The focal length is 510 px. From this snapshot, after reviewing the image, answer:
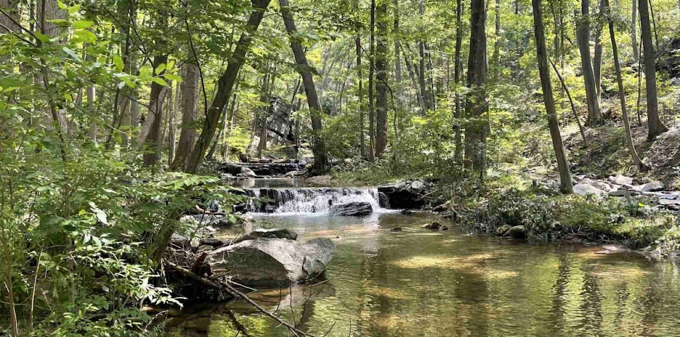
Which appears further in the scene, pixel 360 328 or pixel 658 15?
pixel 658 15

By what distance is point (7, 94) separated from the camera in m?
2.58

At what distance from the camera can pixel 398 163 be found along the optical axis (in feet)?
60.4

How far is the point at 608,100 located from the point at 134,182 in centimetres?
2450

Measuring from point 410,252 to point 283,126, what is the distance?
113ft

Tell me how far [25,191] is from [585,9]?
20167 mm

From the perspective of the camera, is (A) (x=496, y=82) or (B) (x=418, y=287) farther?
(A) (x=496, y=82)

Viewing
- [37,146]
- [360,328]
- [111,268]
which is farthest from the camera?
[360,328]

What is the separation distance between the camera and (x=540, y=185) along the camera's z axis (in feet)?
40.2

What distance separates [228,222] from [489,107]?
318 inches

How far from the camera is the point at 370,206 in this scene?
1485 cm

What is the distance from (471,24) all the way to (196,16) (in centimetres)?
1214

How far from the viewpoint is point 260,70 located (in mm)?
4754

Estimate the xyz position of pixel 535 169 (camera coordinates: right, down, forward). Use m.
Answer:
(7.05, 0.02, 18.34)

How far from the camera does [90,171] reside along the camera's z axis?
2555 mm

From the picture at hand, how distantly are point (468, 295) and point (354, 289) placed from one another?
133cm

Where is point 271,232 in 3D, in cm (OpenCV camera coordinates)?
(-104, 97, 769)

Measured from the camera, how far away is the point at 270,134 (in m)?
40.8

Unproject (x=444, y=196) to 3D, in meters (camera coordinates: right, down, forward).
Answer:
(2.97, 0.80, 14.49)

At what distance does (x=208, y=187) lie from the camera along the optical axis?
3.17 meters

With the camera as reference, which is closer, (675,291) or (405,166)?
(675,291)

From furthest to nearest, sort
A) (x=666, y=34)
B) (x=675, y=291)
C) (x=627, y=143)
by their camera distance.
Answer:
(x=666, y=34), (x=627, y=143), (x=675, y=291)

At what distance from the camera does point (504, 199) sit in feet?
36.8
